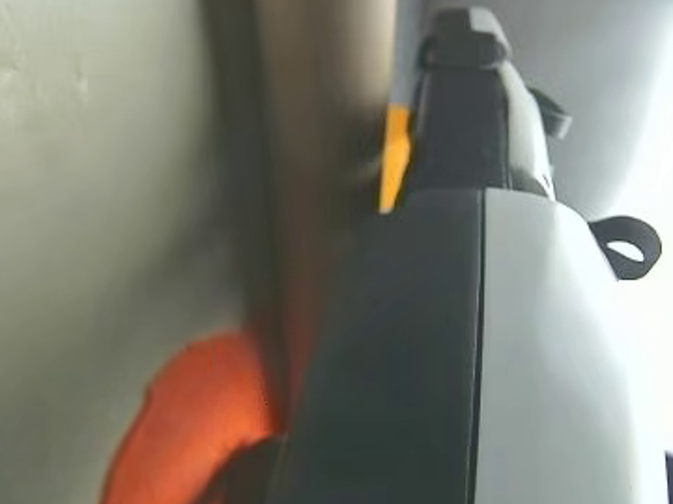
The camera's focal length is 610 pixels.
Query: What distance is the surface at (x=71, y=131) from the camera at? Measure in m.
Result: Its depth is about 0.086 metres.
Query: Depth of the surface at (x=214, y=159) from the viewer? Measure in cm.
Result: Looks like 12.2 centimetres.
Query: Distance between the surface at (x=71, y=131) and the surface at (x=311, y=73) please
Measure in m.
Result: approx 0.038 metres
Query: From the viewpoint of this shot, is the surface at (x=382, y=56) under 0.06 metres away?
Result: no
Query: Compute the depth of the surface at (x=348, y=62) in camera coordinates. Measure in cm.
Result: About 10.0 centimetres from the camera.
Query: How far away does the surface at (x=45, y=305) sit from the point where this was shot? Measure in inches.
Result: About 3.6 inches.
